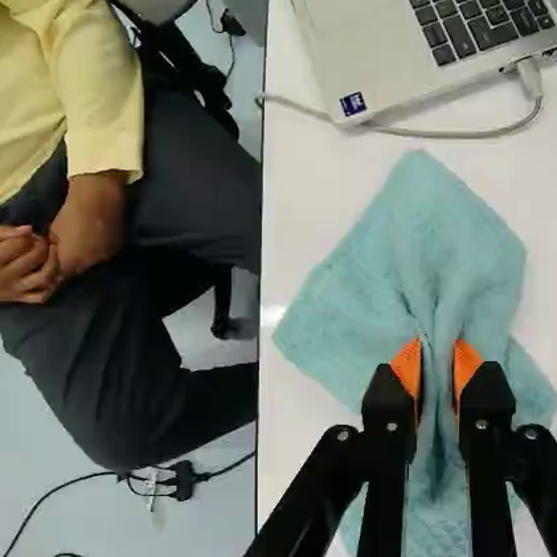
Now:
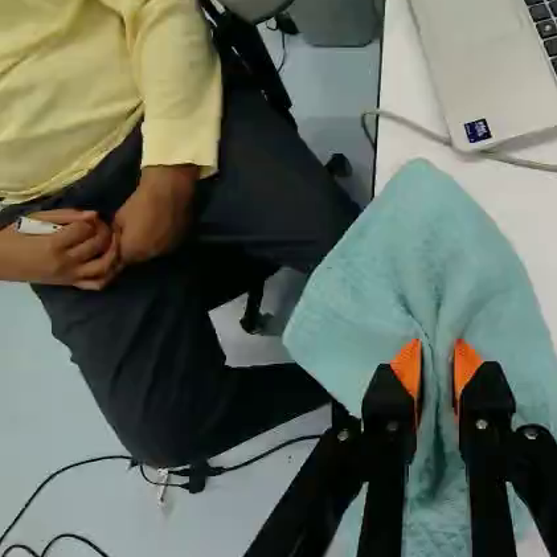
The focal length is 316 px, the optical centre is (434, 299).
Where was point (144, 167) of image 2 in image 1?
[71, 177]
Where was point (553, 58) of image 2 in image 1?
[425, 27]
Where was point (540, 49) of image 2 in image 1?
[413, 19]
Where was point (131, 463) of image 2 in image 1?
[118, 478]
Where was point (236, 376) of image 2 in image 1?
[193, 377]
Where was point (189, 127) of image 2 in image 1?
[111, 134]
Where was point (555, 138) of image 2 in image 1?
[432, 105]
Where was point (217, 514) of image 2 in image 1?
[208, 518]
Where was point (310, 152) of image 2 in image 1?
[240, 148]
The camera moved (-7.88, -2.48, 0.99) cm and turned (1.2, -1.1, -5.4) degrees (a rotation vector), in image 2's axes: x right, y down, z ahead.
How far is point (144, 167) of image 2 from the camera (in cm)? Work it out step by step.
Match in image 1: (71, 177)
Lens distortion: too large to triangulate
Depth ≈ 40.0 cm
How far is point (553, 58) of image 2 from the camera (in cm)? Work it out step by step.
Match in image 1: (425, 27)
Lens distortion: small
Without the rotation = (425, 27) rotated by (-1.2, 1.1, 5.4) degrees = (456, 39)
Disparity in x = 456 − 553 = -97 px
Pixels from centre = 456 − 434 = 22 px
Depth = (focal length × move right − pixels from centre × move ahead) ÷ disparity = (316 × (-7.88) − 22 × 0.99) ÷ (-97) = (-2490.08 − 21.78) ÷ (-97) = -2511.86 ÷ (-97) = 25.9 cm
